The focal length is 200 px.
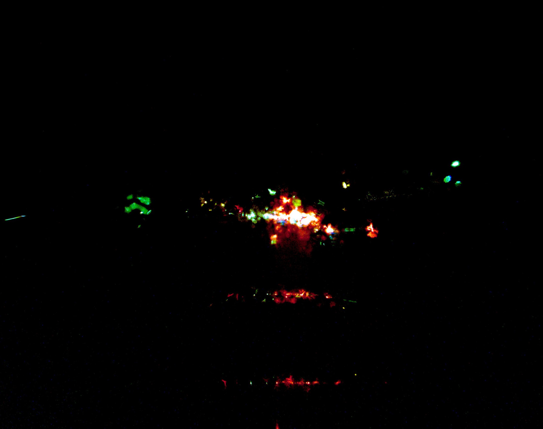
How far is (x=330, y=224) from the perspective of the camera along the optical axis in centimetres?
685

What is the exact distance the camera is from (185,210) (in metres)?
51.8

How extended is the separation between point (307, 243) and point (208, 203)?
66231mm

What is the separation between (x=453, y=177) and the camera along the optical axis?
44.0ft

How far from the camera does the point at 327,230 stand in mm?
6901

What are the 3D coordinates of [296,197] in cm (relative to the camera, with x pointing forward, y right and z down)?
(7320, 775, -582)

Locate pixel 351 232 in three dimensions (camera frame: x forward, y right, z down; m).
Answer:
(6.77, 2.53, 0.64)

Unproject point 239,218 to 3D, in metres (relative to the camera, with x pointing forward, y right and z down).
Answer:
(42.97, -7.62, 1.12)

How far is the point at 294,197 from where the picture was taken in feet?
240

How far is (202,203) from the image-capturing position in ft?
218

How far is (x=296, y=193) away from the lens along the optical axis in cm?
7313

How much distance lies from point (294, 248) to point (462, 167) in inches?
493

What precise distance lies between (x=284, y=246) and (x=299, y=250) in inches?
42.8

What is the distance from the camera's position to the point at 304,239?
11772 mm

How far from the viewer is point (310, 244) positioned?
991 centimetres
